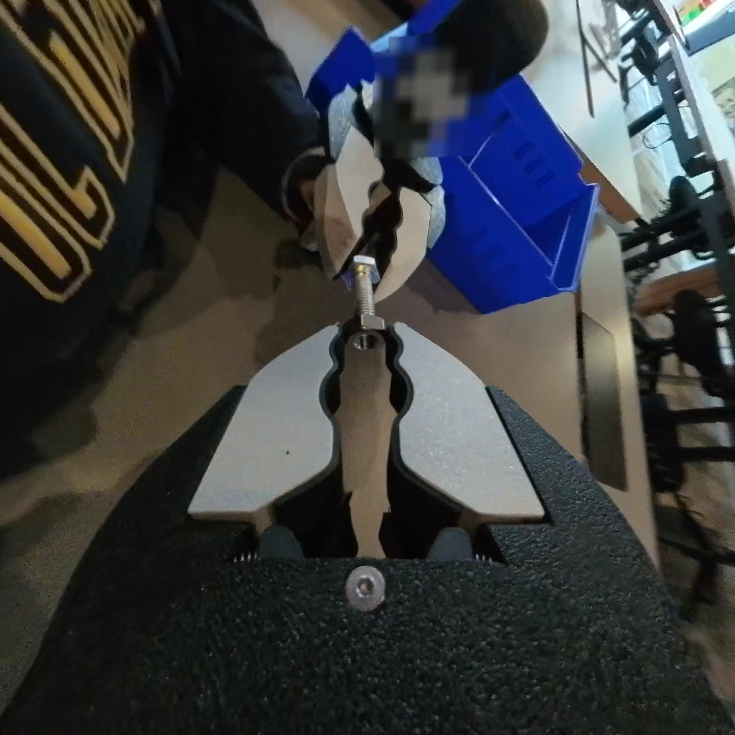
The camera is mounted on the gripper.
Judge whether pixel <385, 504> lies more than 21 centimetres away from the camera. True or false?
True
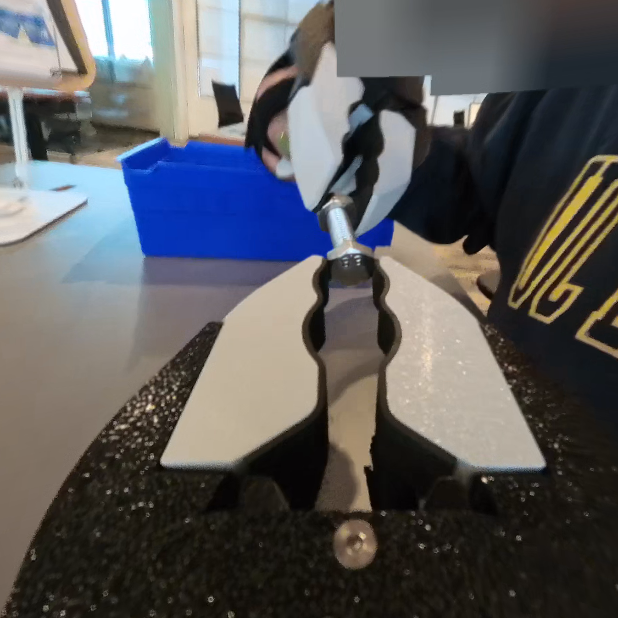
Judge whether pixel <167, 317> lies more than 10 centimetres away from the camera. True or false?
True
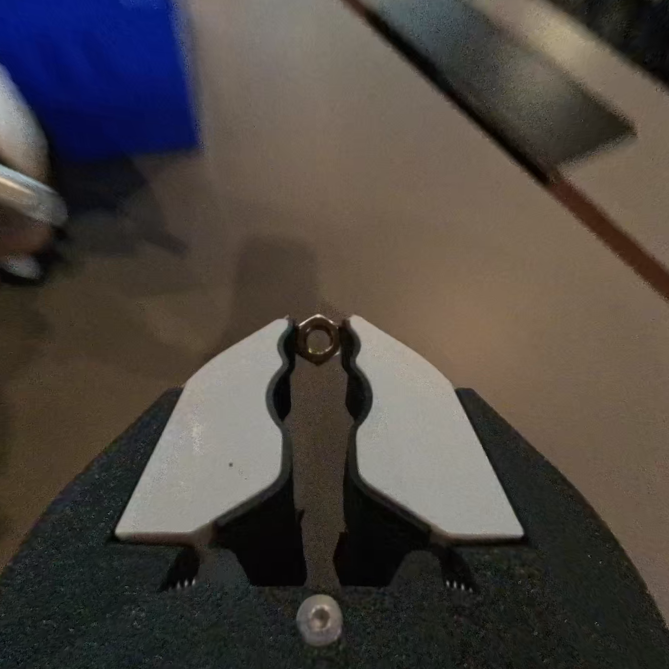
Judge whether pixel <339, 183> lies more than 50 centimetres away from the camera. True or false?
False
